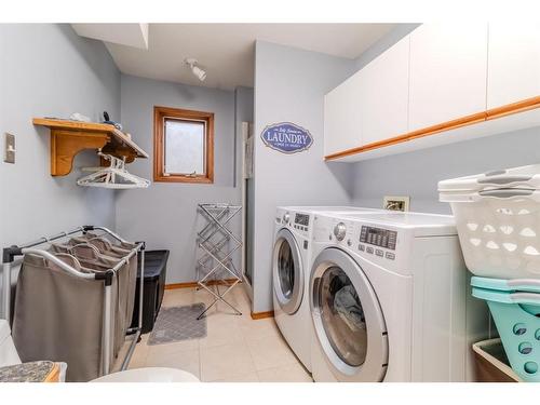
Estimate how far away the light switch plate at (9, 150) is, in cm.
97.8
